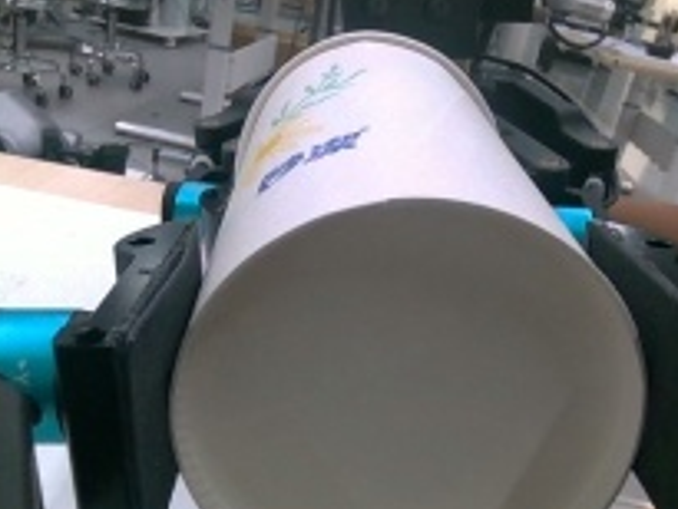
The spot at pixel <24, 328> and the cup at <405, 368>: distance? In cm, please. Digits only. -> 4.4
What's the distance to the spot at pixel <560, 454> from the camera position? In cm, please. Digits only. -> 8.3
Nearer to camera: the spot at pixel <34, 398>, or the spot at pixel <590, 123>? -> spot at pixel <34, 398>
